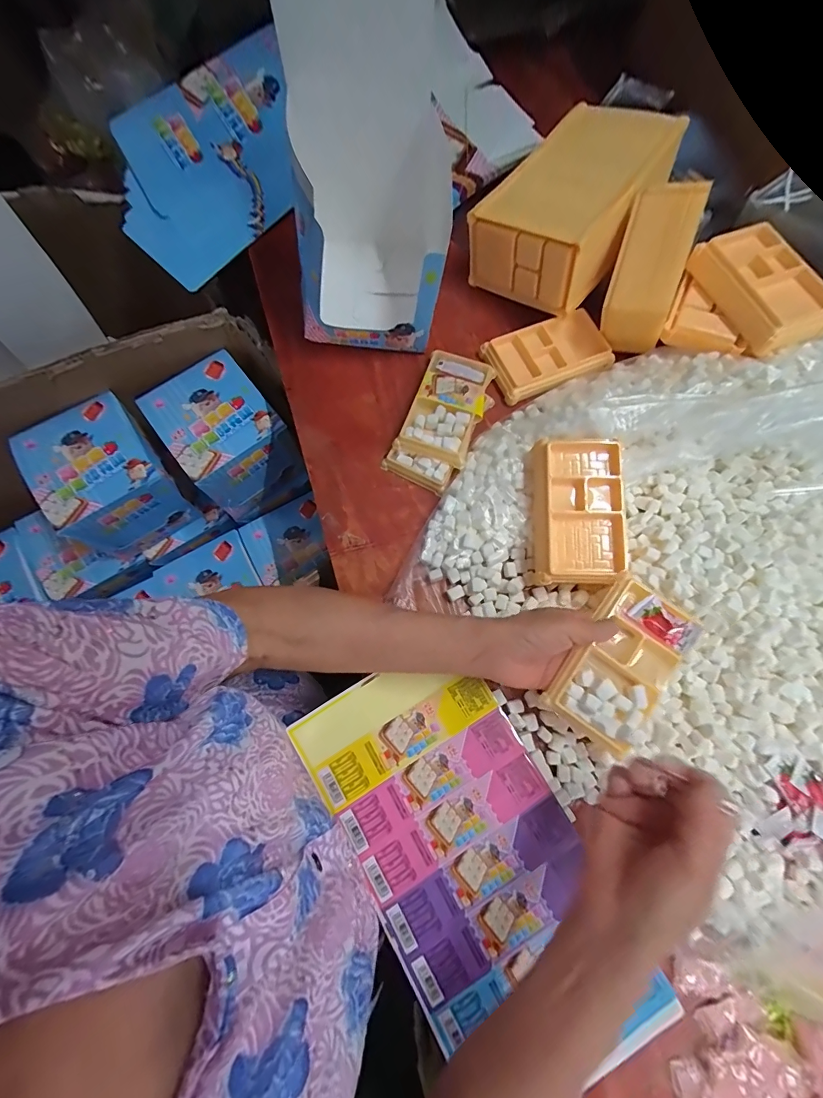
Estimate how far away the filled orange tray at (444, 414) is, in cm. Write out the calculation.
Edges: (471, 360), (414, 483)
Actual size ≈ 15.0 cm
Apparent size = √((471 − 414)² + (483 − 360)²) = 136 px
Focal length ≈ 410 px
Distance from the camera = focal length × actual size ÷ apparent size = 410 × 15.0 ÷ 136 = 45.2 cm
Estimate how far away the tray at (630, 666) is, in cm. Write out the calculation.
Edges: (661, 596), (579, 734)
Actual size ≈ 13.7 cm
Apparent size = √((661 − 579)² + (734 − 596)²) = 161 px
Distance from the camera = focal length × actual size ÷ apparent size = 410 × 13.7 ÷ 161 = 34.9 cm
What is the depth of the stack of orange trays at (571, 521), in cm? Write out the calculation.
Edges: (572, 440), (581, 585)
Actual size ≈ 14.1 cm
Apparent size = √((581 − 572)² + (585 − 440)²) = 145 px
Distance from the camera = focal length × actual size ÷ apparent size = 410 × 14.1 ÷ 145 = 39.9 cm
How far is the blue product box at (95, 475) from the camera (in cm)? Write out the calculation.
Edges: (50, 417), (153, 558)
Actual size ≈ 25.5 cm
Apparent size = √((153 − 50)² + (558 − 417)²) = 175 px
Distance from the camera = focal length × actual size ÷ apparent size = 410 × 25.5 ÷ 175 = 59.7 cm
